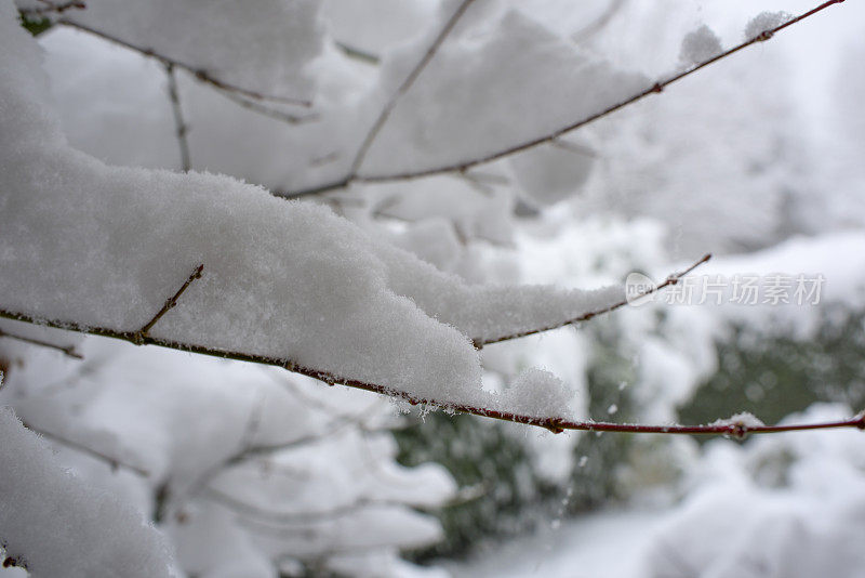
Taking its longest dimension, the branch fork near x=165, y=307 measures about 0.034 m.
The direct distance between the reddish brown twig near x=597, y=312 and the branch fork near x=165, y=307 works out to 0.146 m.
